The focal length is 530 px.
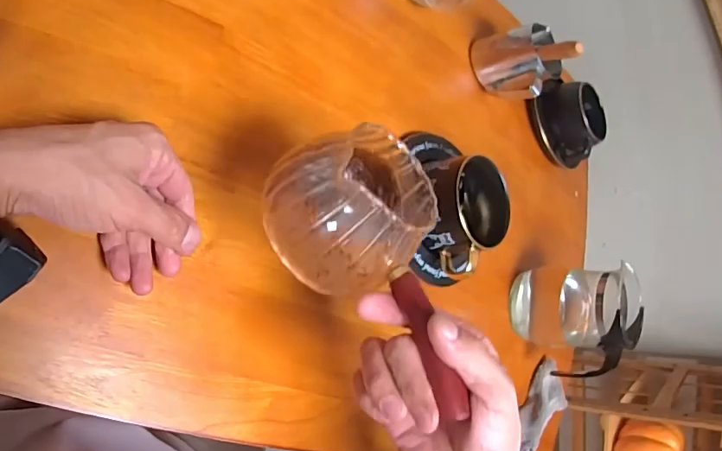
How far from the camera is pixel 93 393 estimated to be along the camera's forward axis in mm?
305

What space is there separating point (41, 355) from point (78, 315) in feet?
0.119

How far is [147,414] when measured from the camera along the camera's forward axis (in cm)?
32.8

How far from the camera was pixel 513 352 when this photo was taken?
0.608m

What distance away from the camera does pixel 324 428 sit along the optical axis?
0.419 m

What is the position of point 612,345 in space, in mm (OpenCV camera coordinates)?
(276, 111, 514)

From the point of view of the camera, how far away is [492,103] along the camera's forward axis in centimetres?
62.3

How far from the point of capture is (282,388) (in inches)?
15.51

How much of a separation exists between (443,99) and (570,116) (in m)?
0.224

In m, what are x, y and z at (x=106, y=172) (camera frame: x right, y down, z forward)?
(-0.130, -0.030, 0.253)

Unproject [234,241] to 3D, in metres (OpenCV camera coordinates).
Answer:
(-0.093, 0.011, 0.383)

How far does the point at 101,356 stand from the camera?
312 millimetres

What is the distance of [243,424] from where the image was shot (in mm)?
373

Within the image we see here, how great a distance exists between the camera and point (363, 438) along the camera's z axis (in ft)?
1.464

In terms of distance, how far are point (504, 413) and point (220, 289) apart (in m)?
0.217
